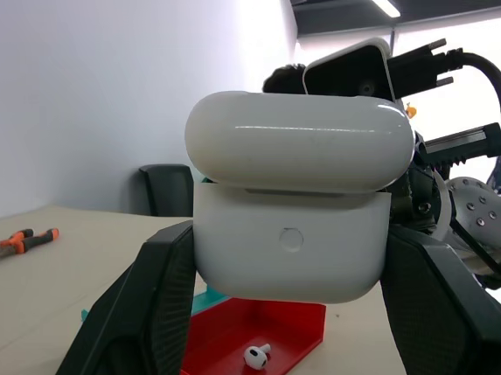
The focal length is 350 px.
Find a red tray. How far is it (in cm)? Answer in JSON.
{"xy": [237, 323], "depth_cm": 34.3}
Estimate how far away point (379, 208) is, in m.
0.084
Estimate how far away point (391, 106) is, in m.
0.076
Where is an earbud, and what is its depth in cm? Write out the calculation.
Position in the image: (254, 354)
Edges: (245, 351), (267, 358)
Apparent size = √((267 - 245)² + (358 - 351)²) = 23 px
True size ≈ 1.8 cm
Depth = focal length × true size / apparent size = 350 × 1.8 / 23 = 27.4 cm
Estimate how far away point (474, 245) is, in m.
0.222
